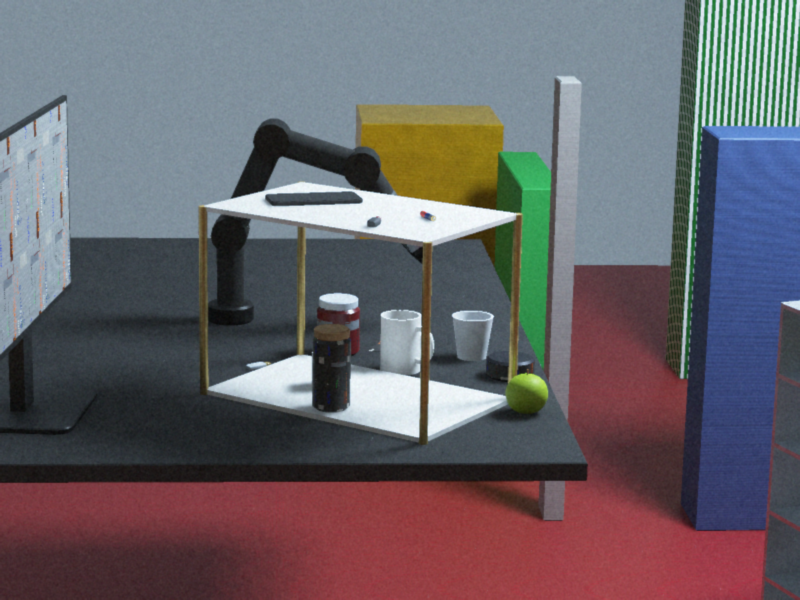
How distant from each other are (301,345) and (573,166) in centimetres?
155.0

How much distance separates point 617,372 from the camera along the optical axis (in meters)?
6.436

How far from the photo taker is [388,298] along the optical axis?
3933 millimetres

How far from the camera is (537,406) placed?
3167mm

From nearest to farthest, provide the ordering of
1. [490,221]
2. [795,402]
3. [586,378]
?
[490,221], [795,402], [586,378]

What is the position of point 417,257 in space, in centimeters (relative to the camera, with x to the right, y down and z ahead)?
(3.3, -8.1, 367.6)

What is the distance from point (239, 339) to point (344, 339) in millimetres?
524

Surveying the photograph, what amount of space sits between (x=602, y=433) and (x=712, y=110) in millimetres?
1133

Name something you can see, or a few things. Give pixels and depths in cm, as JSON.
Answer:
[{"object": "jar", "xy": [331, 368], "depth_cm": 312.7}, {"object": "phone", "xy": [313, 198], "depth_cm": 322.6}]

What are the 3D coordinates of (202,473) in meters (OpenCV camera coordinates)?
(-0.298, 0.262, 2.922)

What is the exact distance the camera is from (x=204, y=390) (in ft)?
10.693

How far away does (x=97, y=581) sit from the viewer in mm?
4616

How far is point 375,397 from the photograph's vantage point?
3237mm

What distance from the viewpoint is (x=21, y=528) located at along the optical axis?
4.946 meters

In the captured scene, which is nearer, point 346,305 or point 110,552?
point 346,305

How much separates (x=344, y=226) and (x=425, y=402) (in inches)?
12.06

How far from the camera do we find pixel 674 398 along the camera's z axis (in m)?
6.160

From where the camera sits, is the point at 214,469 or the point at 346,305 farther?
the point at 346,305
